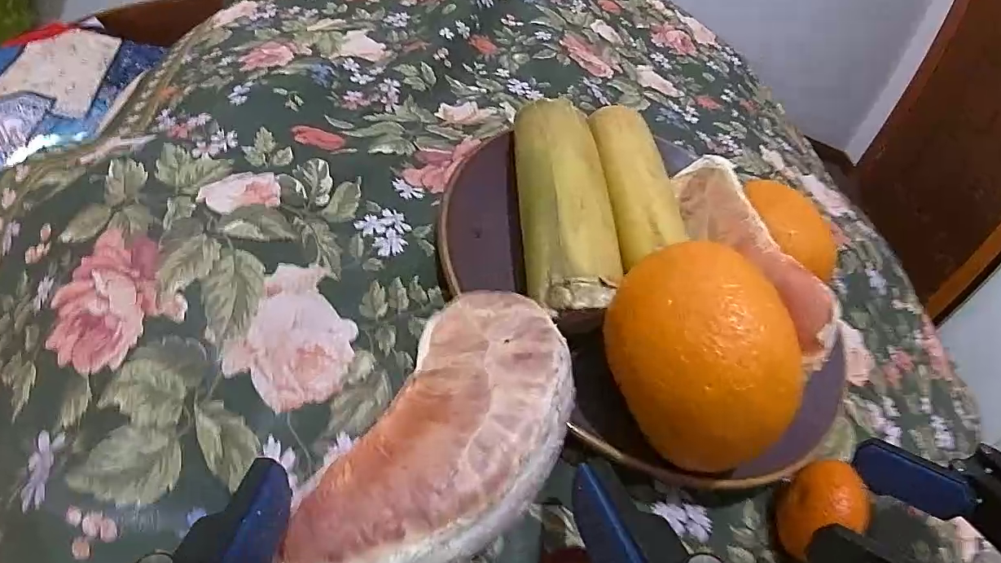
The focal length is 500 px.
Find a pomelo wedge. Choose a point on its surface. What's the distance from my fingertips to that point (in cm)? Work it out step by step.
Where the fingertips would meet: pixel (434, 468), depth ≈ 13.1 cm
Pomelo wedge: pixel (434, 457), depth ≈ 11.6 cm
Ahead = object depth − fingertip depth = 11.6 − 13.1 = -1.5 cm
Right of the fingertips ≈ 0.0 cm
Down from the fingertips ≈ -0.7 cm
Straight-line distance = √(ahead² + right² + down²) = √((-1.5)² + 0.0² + (-0.7)²) = 1.7 cm
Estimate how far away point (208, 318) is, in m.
0.142
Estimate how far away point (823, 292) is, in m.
0.127
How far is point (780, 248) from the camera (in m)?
0.151
